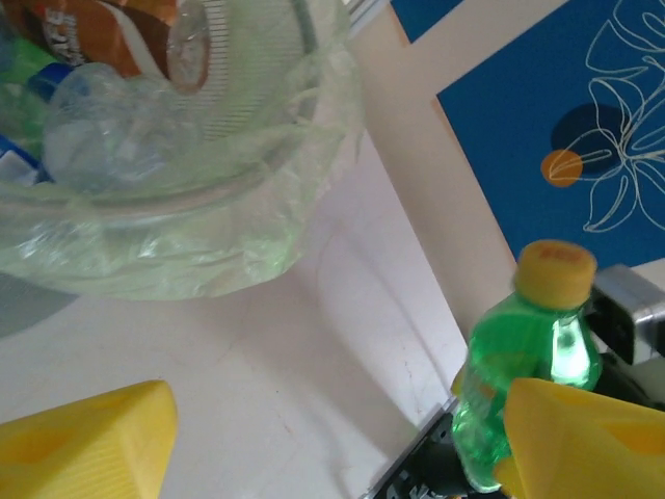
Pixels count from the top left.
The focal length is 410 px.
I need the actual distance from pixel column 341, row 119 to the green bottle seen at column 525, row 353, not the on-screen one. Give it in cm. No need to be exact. 14
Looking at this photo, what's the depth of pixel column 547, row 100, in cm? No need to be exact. 66
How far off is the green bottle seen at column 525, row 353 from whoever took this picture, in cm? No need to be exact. 19
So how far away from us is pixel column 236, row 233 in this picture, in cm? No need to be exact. 14
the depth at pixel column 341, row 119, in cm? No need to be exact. 20
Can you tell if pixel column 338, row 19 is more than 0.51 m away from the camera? no
